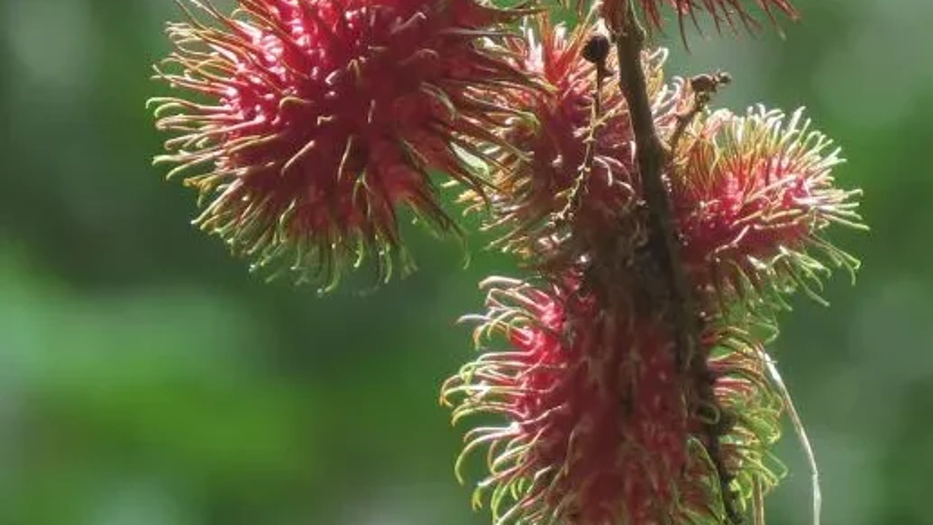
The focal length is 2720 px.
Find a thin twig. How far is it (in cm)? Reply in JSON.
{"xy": [672, 257], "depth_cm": 41.0}
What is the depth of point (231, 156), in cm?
40.6
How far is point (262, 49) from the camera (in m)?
0.411
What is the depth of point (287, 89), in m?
0.405
